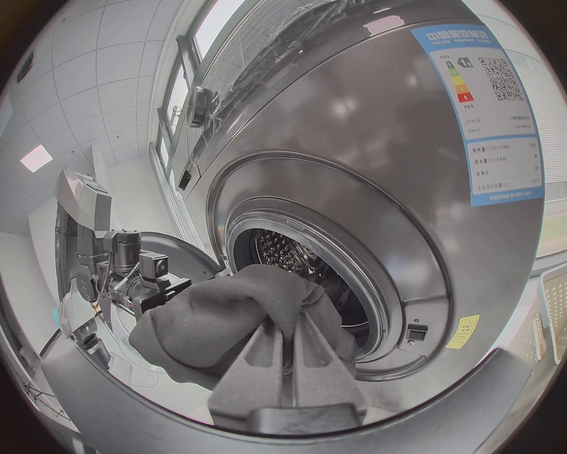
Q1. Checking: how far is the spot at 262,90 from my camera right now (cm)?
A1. 10.4 centimetres

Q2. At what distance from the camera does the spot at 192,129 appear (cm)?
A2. 20.5 centimetres

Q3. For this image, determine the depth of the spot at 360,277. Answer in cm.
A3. 13.2 centimetres

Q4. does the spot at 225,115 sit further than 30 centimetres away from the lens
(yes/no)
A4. No

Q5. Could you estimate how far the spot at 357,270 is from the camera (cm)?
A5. 13.2 centimetres

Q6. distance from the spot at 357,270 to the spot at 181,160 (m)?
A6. 0.365 metres

